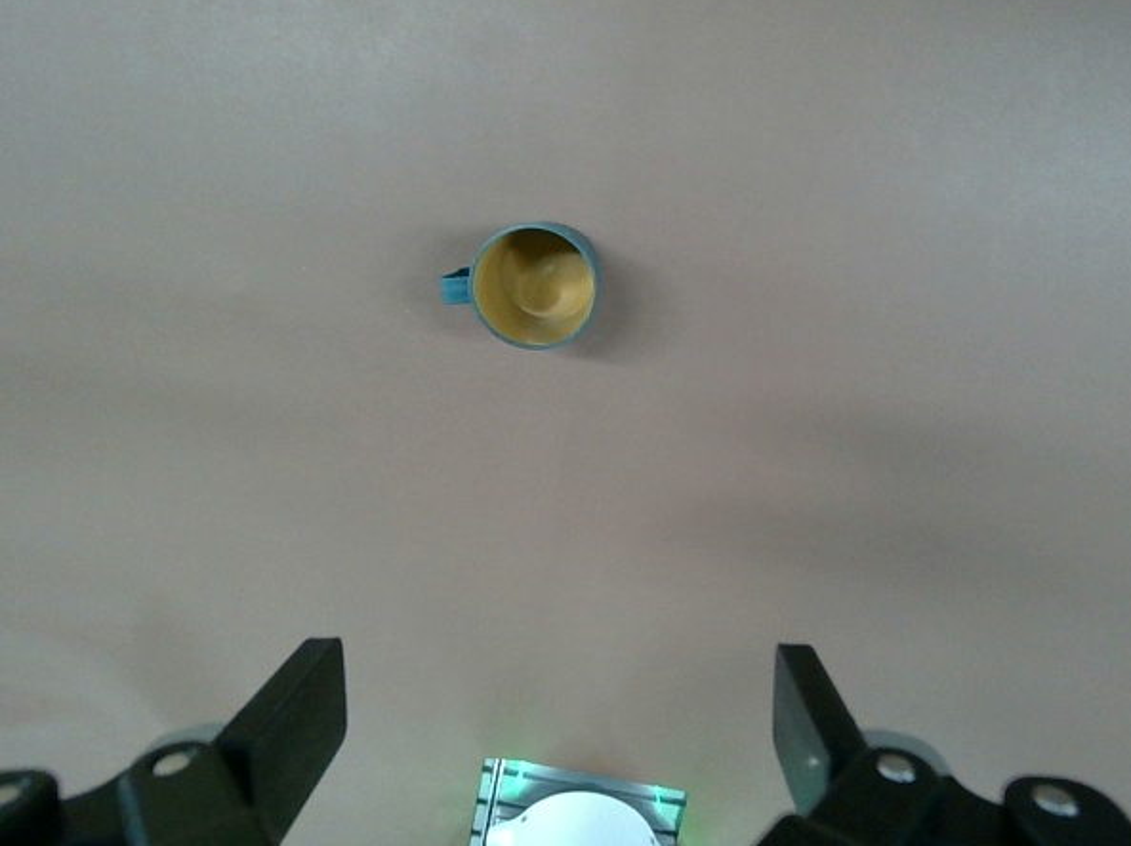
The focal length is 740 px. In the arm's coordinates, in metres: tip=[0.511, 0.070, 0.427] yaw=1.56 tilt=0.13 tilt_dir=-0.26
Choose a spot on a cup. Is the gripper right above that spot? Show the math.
Cup: at (531, 279)
Where the gripper would land: (613, 333)
Error right in the picture ≈ -0.063 m
Error up in the picture ≈ 0.043 m
Picture right, in the arm's axes = (cos(yaw), sin(yaw)) = (cos(1.56), sin(1.56)) = (0.011, 1.000)
Picture up, in the arm's axes = (-sin(yaw), cos(yaw)) = (-1.000, 0.011)
Move = error right · picture right + error up · picture up = -0.063 · (0.011, 1.000) + 0.043 · (-1.000, 0.011) = (-0.044, -0.063) m
New position = tip + move = (0.511, 0.070) + (-0.044, -0.063) = (0.467, 0.007) m
Distance to move = √((-0.044)² + (-0.063)²) = 0.077 m
Lined up (within 0.02 m)? 0.077 ≥ 0.02, so no
